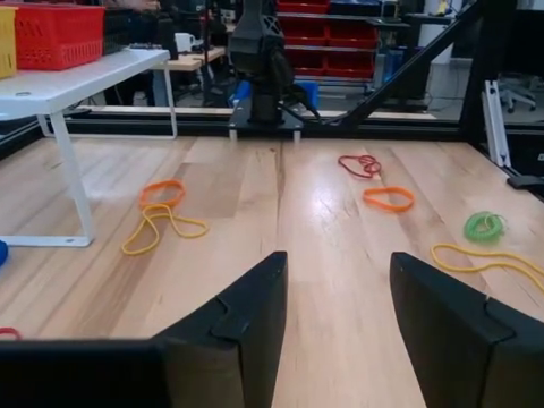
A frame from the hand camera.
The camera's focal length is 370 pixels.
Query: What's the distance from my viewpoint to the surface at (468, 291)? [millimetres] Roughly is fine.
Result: 73mm
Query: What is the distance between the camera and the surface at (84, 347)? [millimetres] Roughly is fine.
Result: 37mm
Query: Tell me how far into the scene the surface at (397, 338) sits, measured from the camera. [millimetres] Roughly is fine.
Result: 253mm
